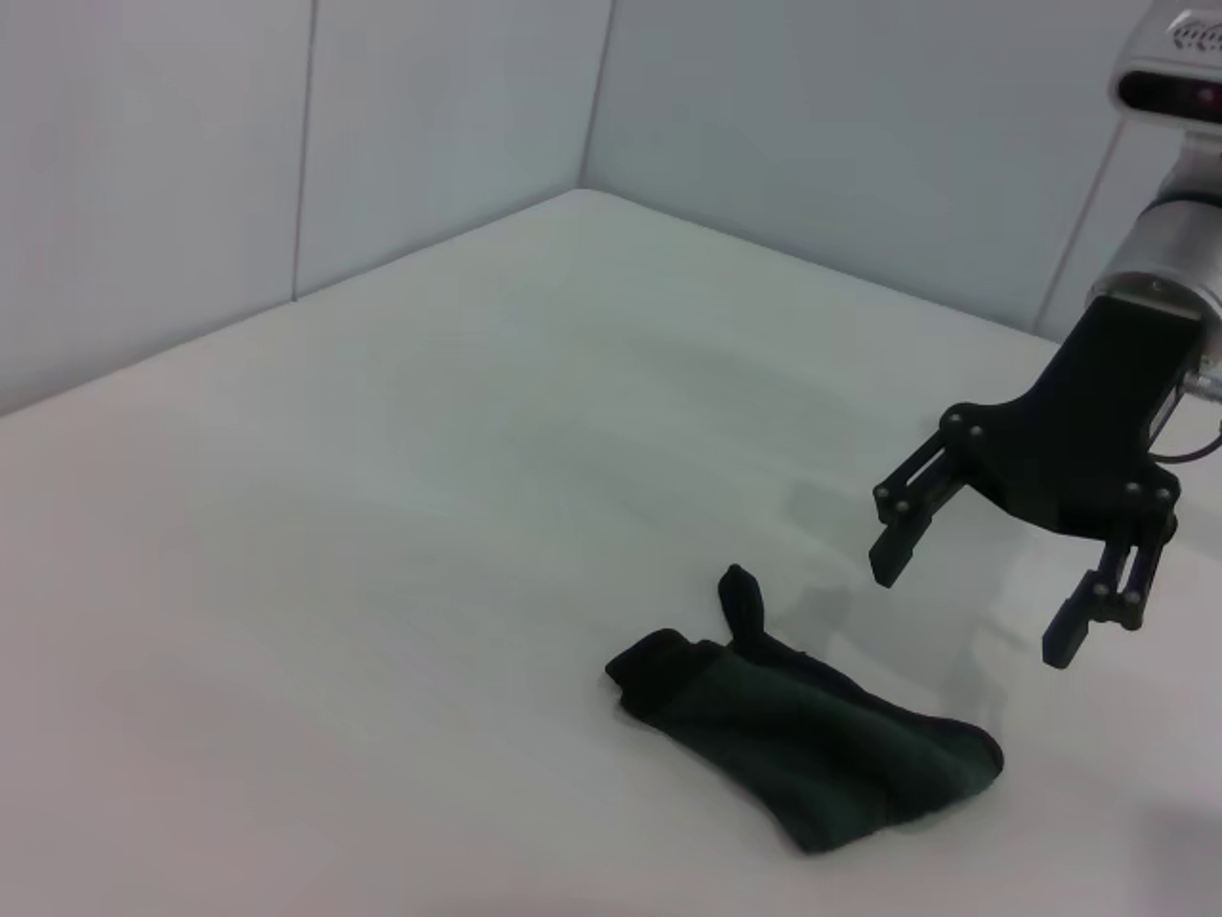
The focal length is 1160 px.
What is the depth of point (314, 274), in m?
0.693
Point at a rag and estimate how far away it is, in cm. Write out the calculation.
Pixel: (814, 740)
Edge pixels: (655, 631), (926, 813)
Size in the image = √((926 − 655)² + (813 − 631)²) = 326 px
Actual size ≈ 11.4 cm
Depth = focal length × actual size ÷ size in the image = 1160 × 11.4 ÷ 326 = 40.6 cm
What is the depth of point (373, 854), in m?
0.359
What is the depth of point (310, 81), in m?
0.620
